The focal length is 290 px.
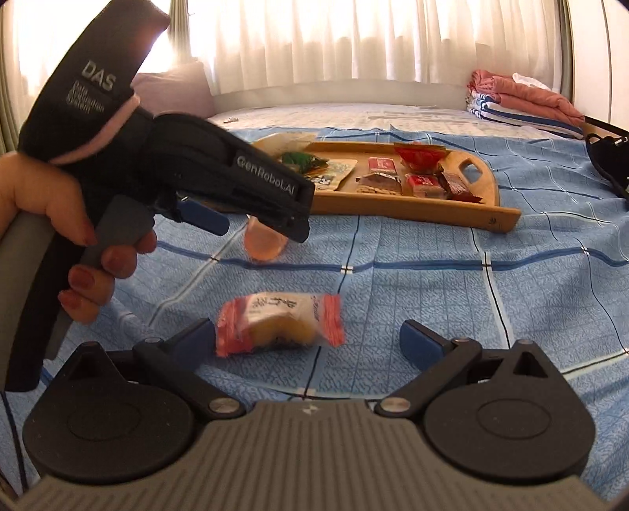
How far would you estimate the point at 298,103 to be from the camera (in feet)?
5.191

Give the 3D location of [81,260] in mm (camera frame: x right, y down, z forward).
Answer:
(-110, 4, 108)

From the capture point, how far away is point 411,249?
22.9 cm

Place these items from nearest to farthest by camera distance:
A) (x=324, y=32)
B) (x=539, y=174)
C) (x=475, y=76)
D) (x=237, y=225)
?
(x=237, y=225)
(x=539, y=174)
(x=475, y=76)
(x=324, y=32)

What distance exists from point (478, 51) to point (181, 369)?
1825 millimetres

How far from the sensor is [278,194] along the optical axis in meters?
0.133

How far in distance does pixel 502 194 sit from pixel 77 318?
441mm

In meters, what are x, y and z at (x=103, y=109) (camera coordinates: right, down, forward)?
(-0.079, -0.054, 0.081)

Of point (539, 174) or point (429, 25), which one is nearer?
point (539, 174)

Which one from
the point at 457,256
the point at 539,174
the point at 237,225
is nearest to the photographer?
the point at 457,256

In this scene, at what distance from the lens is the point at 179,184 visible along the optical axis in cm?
11.6

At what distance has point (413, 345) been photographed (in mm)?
117

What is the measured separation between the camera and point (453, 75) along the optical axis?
49.27 inches

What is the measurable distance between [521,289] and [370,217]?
0.491 feet

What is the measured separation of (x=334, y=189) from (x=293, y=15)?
5.186 ft

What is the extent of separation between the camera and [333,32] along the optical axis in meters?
1.289

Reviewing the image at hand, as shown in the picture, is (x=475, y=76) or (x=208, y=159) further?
(x=475, y=76)

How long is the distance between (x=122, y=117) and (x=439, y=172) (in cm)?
34.7

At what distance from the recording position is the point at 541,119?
88.7cm

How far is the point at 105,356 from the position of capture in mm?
68

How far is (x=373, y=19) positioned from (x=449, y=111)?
0.651 meters

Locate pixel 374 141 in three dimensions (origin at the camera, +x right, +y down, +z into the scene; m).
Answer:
(0.119, -0.208, 0.523)

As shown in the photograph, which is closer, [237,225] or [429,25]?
[237,225]
